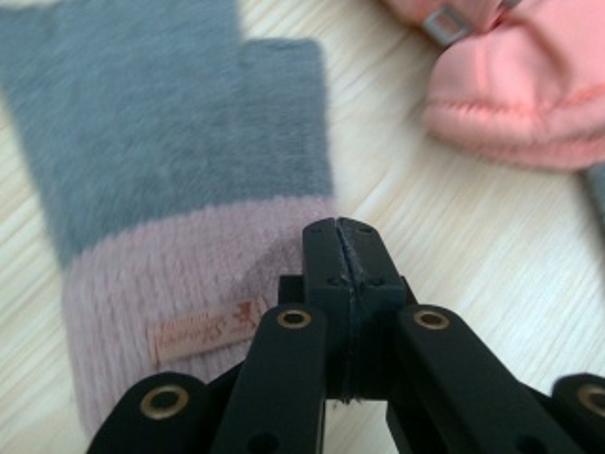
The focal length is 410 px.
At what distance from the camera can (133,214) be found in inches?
5.20

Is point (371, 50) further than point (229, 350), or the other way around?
point (371, 50)

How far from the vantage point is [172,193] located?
135mm

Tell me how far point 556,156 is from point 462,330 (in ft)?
0.315

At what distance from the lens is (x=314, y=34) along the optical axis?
15.5 centimetres

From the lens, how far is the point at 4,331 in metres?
0.121

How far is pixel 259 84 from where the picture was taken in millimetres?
149

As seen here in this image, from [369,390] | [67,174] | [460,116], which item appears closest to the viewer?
[369,390]

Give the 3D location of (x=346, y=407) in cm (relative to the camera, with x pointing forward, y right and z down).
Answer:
(11.2, 1.2, 4.9)

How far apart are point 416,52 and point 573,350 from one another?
0.114 m

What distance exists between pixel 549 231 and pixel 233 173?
0.345 ft

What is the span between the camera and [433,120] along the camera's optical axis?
12.5cm

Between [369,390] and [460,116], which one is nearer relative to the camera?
[369,390]

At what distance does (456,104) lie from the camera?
0.118m

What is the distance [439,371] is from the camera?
0.058 metres

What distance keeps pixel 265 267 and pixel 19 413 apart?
8.3cm

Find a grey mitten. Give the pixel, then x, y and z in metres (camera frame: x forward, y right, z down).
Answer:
(155, 150), at (0.140, -0.050, -0.026)

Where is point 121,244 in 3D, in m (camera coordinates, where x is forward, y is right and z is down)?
(0.129, -0.057, 0.006)
